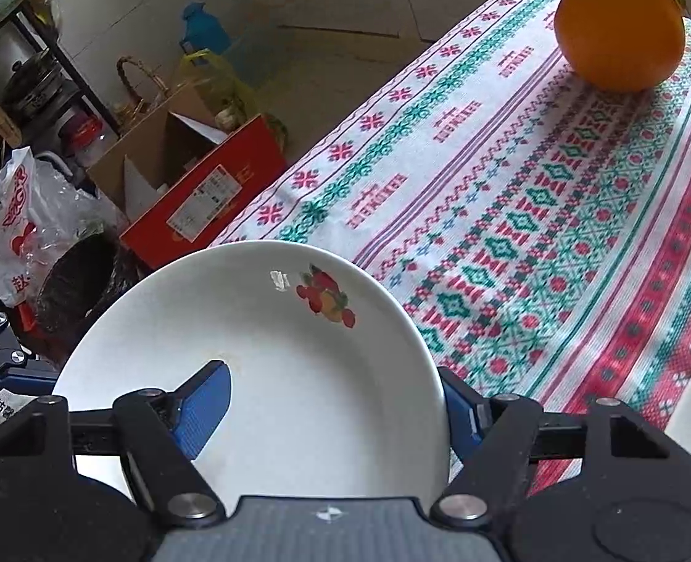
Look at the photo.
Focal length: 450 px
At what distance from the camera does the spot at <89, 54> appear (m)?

I'd estimate 1.282 meters.

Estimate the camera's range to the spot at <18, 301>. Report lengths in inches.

The depth is 38.9 inches.

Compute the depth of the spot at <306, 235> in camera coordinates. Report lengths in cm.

It's 23.7 centimeters away.

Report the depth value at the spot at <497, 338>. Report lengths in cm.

Depth: 17.4 centimeters.

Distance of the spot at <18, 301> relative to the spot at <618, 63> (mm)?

Somewhere around 1290 millimeters.

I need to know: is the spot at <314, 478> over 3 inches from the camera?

yes

